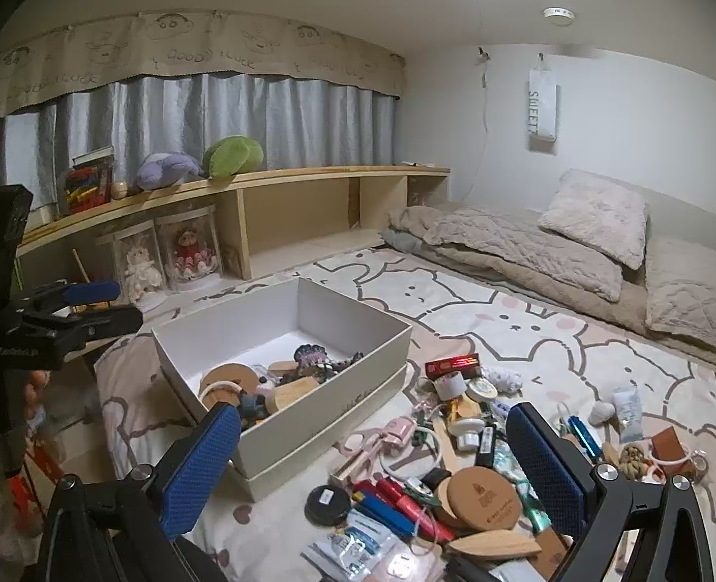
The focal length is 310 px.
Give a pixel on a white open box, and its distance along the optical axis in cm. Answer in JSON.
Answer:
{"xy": [367, 367], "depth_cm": 38.8}

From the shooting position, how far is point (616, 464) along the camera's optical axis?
0.862 feet

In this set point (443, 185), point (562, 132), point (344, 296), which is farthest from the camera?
point (443, 185)

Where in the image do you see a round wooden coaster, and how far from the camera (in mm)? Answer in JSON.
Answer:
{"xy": [482, 492], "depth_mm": 276}

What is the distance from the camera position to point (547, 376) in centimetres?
48.5

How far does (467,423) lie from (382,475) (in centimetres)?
12.8

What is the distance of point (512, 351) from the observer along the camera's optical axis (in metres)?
0.573

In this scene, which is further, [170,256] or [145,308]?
[170,256]

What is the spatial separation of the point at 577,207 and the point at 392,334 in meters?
0.830

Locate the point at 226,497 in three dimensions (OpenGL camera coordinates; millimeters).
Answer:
(-159, -236, -285)

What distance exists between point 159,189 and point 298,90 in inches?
29.89

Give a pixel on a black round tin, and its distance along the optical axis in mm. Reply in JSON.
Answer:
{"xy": [328, 502], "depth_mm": 282}

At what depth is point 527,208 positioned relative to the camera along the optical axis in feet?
3.840

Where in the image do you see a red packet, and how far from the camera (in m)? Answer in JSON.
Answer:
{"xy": [452, 366], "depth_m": 0.456}

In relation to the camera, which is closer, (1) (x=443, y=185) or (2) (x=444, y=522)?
(2) (x=444, y=522)

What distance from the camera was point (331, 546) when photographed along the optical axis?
0.752ft

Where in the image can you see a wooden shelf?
[291,187]

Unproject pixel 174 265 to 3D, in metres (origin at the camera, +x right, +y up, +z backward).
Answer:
(-0.495, 0.077, -0.745)

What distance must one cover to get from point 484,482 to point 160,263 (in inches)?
32.94

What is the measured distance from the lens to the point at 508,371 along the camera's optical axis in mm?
462

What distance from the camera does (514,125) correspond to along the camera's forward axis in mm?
1082

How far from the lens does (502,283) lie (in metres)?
0.873
